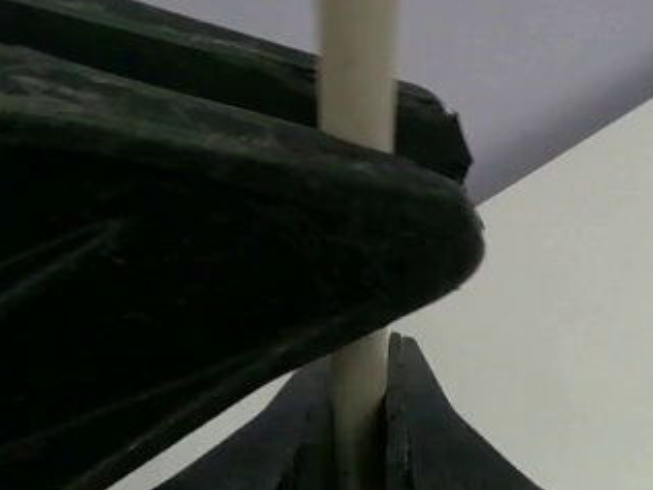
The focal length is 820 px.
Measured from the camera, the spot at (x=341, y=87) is 3.3 inches away.
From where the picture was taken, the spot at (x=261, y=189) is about 3.1 inches away.
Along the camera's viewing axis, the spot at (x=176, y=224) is 3.1 inches out.
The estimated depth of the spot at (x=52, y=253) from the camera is 3.1 inches.
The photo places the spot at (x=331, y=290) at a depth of 3.4 inches.
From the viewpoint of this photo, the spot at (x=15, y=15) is 3.0 inches away.
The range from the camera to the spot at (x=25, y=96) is 2.8 inches.
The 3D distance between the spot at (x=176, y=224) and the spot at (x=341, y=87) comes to 0.8 inches.
